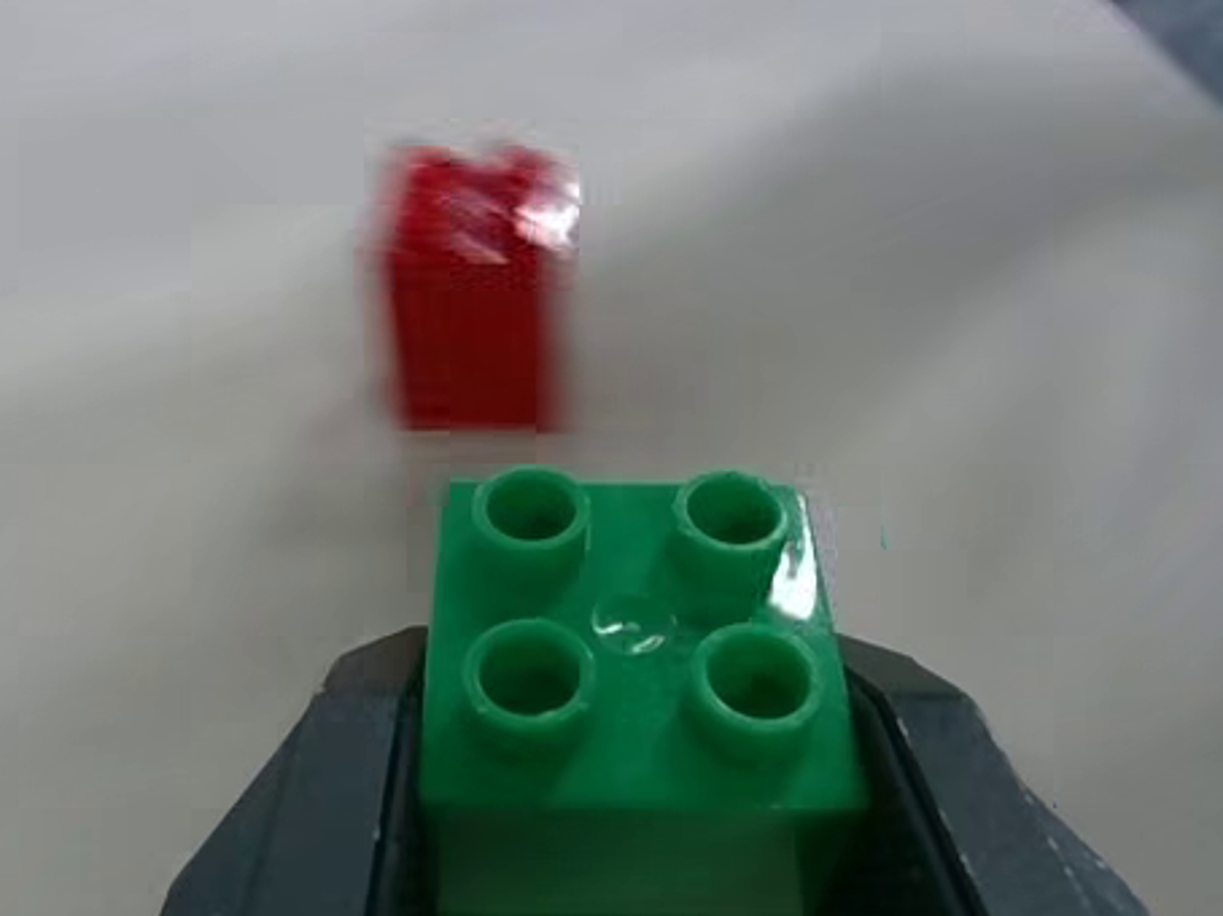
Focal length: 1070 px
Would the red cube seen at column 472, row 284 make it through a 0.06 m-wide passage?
yes
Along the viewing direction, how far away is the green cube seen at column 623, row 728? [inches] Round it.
It's 3 in away.
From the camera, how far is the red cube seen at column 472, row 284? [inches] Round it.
It's 7 in away.
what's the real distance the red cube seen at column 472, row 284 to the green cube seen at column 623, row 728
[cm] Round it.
Roughly 12 cm in a straight line.
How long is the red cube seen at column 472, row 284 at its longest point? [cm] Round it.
Roughly 5 cm at its longest.
